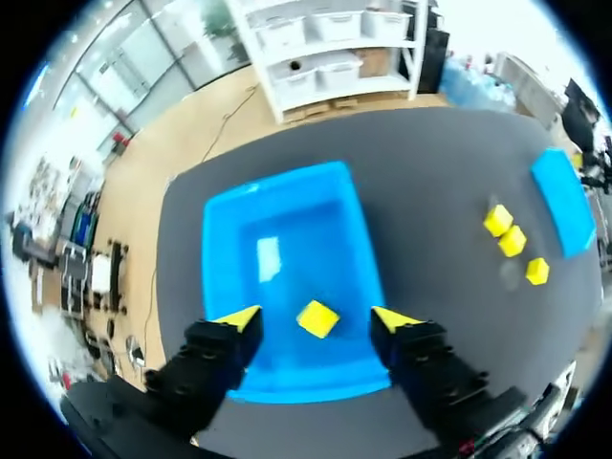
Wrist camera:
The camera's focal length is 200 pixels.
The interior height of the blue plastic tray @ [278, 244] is 0.07 m.
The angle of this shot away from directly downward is 23°.
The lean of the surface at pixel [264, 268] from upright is 90°.
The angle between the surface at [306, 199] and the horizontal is 86°.
